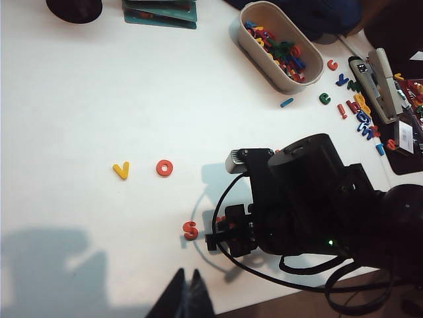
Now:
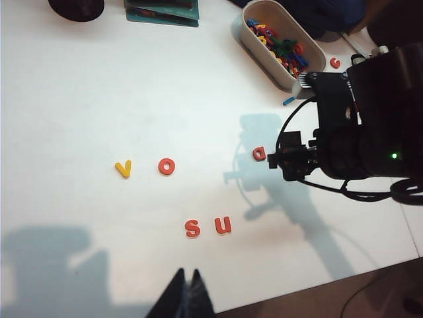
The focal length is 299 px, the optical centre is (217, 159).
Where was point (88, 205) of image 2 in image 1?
[86, 206]
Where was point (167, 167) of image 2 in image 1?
[165, 169]
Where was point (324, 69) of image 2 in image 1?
[321, 72]
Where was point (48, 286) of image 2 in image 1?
[46, 287]
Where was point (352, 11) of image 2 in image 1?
[349, 13]
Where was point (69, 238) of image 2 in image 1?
[67, 239]
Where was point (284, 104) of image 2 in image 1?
[282, 106]
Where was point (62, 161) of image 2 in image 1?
[60, 162]
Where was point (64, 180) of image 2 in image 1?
[62, 181]
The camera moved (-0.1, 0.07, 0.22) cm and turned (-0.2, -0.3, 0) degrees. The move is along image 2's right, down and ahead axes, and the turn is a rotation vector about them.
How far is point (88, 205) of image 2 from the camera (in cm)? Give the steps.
In image 1: (86, 206)
Lens distortion: small
With the camera's turn undone = (86, 206) rotated by (0.2, 0.3, 0) degrees = (88, 205)
Disparity in x = 88 - 88 = 0 px, too small to triangulate
Estimated depth ≈ 39.3 cm
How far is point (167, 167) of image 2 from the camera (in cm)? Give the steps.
In image 1: (165, 169)
Lens distortion: small
With the camera's turn undone = (165, 169) rotated by (0.2, 0.3, 0) degrees = (167, 168)
Disparity in y = 168 - 167 = 1 px, too small to triangulate
Estimated depth ≈ 44.4 cm
